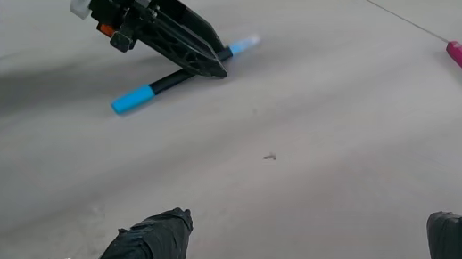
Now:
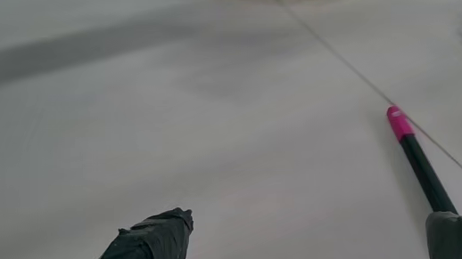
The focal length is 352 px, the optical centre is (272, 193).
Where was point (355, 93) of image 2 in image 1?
[412, 36]
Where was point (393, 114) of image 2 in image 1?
[454, 46]
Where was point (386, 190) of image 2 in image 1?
[460, 102]
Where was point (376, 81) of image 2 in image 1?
[429, 27]
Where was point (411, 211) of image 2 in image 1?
out of view
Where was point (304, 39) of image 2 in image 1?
[354, 1]
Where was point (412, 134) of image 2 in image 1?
out of view
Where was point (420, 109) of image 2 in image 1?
out of view
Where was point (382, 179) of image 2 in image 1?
[454, 94]
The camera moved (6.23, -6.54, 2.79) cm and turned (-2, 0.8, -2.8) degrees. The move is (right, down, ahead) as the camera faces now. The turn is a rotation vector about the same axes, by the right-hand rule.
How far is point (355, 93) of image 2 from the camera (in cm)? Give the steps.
In image 1: (412, 36)
Lens distortion: small
Corrected for the turn = (412, 36) rotated by (2, -0.8, 2.8) degrees = (416, 29)
Shift in y = 29 - 93 = -64 px
Pixels from centre = 29 - 193 = -164 px
Depth = (focal length * move down - pixels from centre * move ahead) / shift = (352 * (-6.54) - (-164) * 2.79) / (-64) = (-2302.08 - (-457.56)) / (-64) = -1844.52 / (-64) = 28.8 cm
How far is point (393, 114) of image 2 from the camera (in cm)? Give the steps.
In image 1: (454, 46)
Lens distortion: small
Corrected for the turn = (454, 46) rotated by (2, -0.8, 2.8) degrees = (458, 42)
Shift in y = 42 - 114 = -72 px
Pixels from centre = 42 - 193 = -151 px
Depth = (focal length * move down - pixels from centre * move ahead) / shift = (352 * (-6.54) - (-151) * 2.79) / (-72) = (-2302.08 - (-421.29)) / (-72) = -1880.79 / (-72) = 26.1 cm
